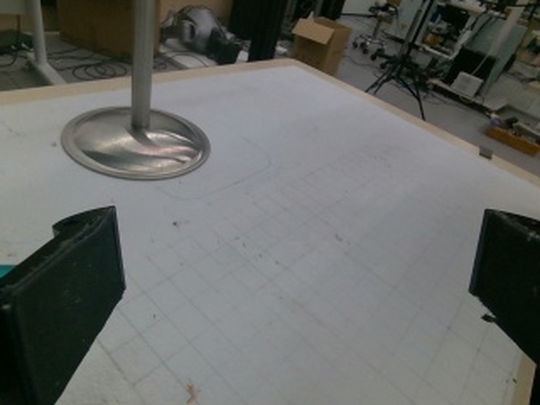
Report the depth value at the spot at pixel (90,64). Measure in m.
1.951 m
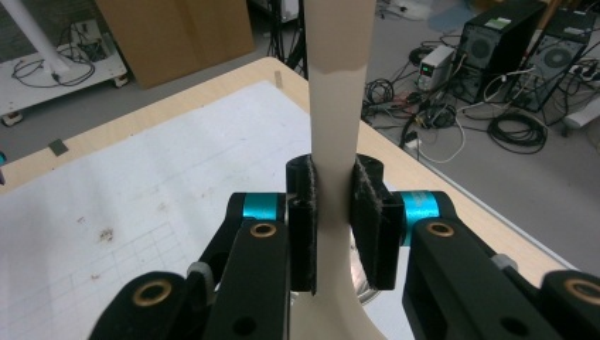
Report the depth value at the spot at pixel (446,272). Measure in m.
0.056 m
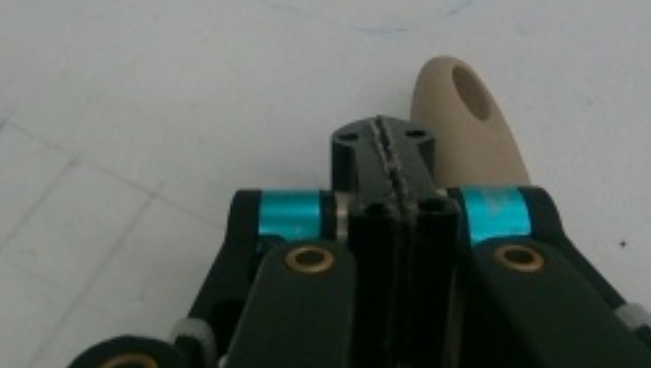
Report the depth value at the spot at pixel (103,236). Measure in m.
0.109 m
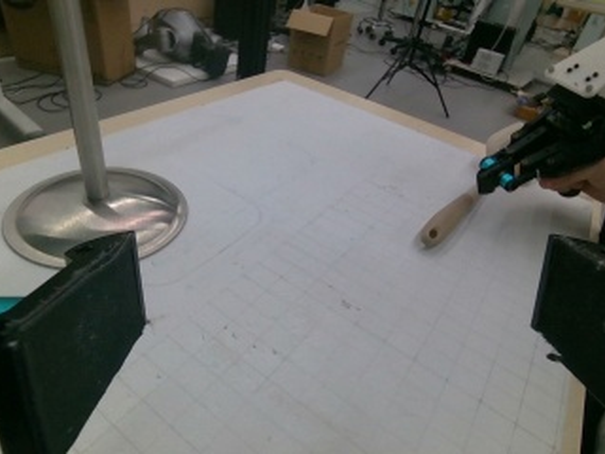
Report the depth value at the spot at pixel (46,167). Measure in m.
0.406 m
